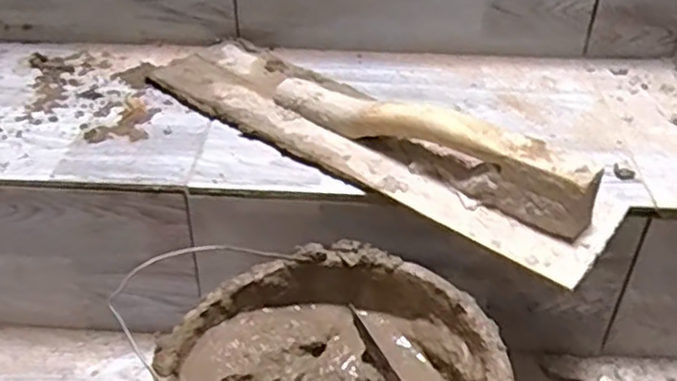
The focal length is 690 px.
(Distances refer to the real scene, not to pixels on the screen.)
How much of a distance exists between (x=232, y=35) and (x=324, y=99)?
0.733ft

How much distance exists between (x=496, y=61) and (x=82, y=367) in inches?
21.60

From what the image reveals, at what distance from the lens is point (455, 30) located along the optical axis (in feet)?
2.55

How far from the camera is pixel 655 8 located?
751mm

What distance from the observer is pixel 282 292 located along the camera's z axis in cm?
57.1

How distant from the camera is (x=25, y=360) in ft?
2.21

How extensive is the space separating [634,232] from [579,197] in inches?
5.00

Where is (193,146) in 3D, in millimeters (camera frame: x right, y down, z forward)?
(-135, -41, 641)

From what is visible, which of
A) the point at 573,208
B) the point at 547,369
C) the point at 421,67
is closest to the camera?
the point at 573,208

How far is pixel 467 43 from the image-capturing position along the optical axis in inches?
30.87

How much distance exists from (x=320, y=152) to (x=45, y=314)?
333 mm

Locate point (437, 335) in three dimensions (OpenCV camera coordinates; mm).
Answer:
(79, 115, 546)

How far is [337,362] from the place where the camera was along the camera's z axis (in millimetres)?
547

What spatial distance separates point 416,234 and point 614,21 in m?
0.36

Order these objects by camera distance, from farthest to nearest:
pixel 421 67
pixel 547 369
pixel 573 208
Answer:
pixel 421 67 > pixel 547 369 > pixel 573 208

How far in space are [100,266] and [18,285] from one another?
0.10 meters

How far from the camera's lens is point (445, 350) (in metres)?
0.53

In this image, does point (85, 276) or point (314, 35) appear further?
point (314, 35)

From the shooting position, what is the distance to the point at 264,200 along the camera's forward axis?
0.60 meters

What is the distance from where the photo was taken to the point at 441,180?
0.59 meters

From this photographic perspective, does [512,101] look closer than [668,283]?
No

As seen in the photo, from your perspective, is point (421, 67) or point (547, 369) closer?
point (547, 369)

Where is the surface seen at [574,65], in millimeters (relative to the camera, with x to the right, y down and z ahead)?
(268, -142, 779)
